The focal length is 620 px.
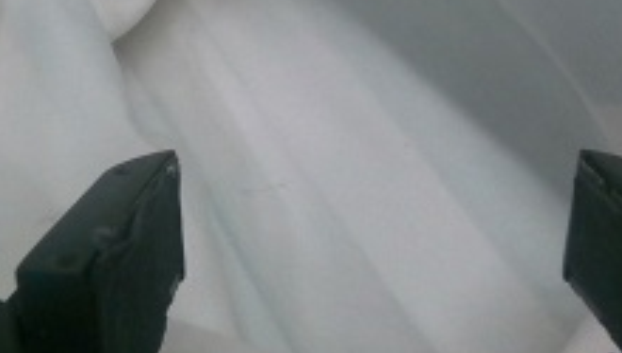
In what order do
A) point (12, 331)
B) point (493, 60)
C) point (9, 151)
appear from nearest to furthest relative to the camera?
point (12, 331)
point (9, 151)
point (493, 60)

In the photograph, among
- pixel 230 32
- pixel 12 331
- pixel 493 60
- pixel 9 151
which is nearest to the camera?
pixel 12 331

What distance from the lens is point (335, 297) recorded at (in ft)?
0.611

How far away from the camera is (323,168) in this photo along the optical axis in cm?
20.8

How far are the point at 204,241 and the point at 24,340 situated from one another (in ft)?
0.356

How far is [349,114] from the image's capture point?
217 millimetres

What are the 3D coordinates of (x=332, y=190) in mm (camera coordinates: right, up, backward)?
(7, -5, -204)

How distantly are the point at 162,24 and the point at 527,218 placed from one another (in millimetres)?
159

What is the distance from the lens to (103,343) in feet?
0.226

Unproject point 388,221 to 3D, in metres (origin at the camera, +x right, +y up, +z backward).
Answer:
(0.025, -0.014, -0.196)

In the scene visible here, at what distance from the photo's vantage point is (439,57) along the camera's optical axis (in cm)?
22.2

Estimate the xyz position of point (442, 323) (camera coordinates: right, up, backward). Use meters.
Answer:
(0.038, -0.042, -0.178)

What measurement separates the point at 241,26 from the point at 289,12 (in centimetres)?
2.0

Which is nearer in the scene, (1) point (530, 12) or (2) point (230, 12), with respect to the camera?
(1) point (530, 12)

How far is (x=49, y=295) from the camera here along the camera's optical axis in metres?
0.068

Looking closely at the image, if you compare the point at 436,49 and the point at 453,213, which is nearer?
the point at 453,213

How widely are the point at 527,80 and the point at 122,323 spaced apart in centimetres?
17.2

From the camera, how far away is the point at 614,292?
0.284ft

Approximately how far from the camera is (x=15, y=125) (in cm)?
18.5

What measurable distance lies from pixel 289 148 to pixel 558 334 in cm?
10.3

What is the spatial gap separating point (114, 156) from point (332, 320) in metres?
0.079

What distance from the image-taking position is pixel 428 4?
0.765 feet

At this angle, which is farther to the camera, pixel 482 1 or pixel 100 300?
pixel 482 1
